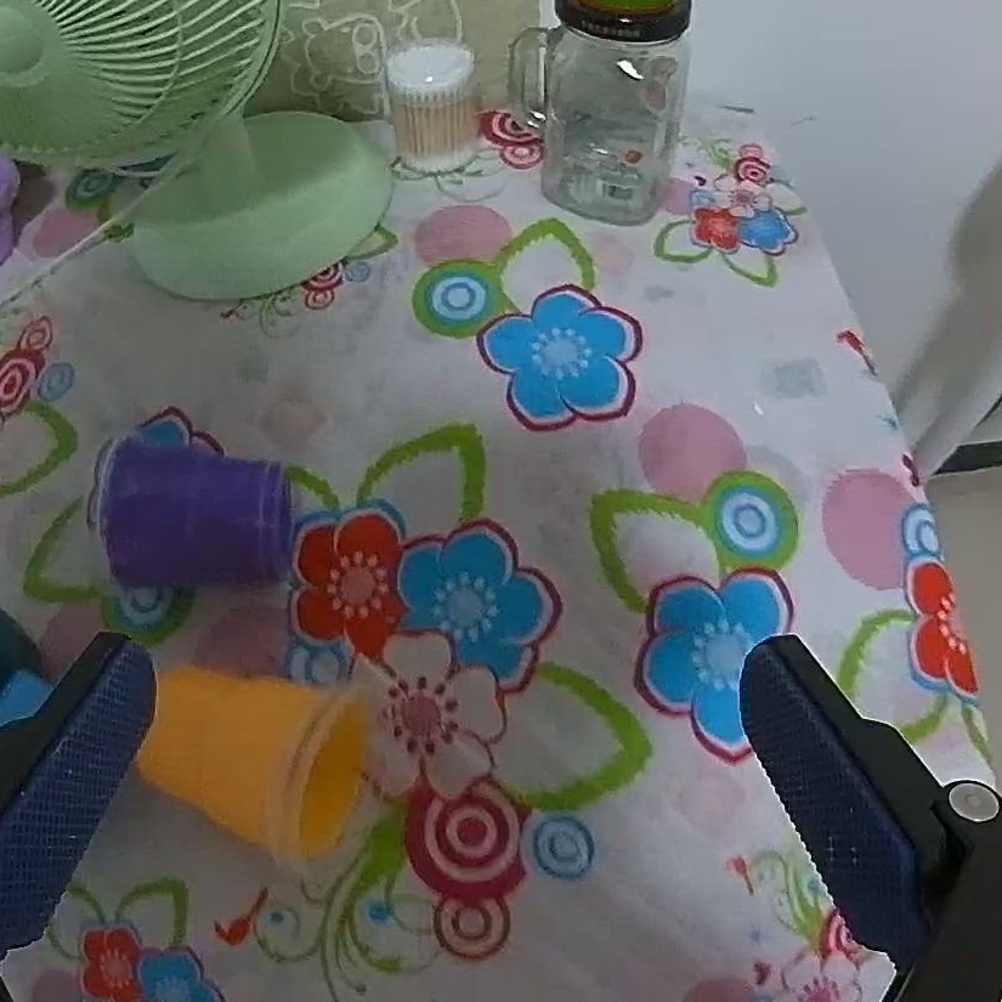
Measured horizontally, which side edge of the photo is a longer distance from the purple cup at pixel (179, 515): right or left?
Answer:
right
Imagine wiping the image blank with a sideways stroke beginning at the right border. Does the orange cup at pixel (266, 757) vanish ahead of the centre point?
Answer:
no
Swinging the camera to the left, is the orange cup at pixel (266, 757) lost from view earlier or later than the middle of the current shot?
Answer:
later
